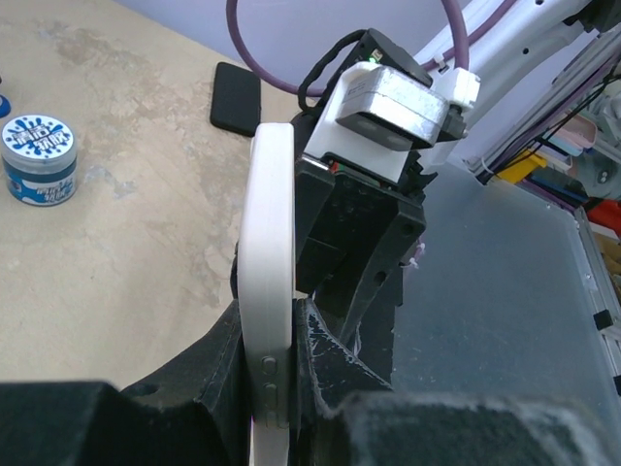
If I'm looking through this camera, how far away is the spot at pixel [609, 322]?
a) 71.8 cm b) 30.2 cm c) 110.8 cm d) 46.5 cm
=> a
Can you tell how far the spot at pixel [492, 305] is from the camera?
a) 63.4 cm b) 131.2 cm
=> a
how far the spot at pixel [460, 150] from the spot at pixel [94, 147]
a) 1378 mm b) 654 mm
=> b
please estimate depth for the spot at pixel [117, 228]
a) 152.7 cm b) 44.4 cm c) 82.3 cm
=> b
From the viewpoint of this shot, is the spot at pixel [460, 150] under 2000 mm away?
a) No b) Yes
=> b
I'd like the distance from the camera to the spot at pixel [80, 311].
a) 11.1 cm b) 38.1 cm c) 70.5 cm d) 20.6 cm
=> b
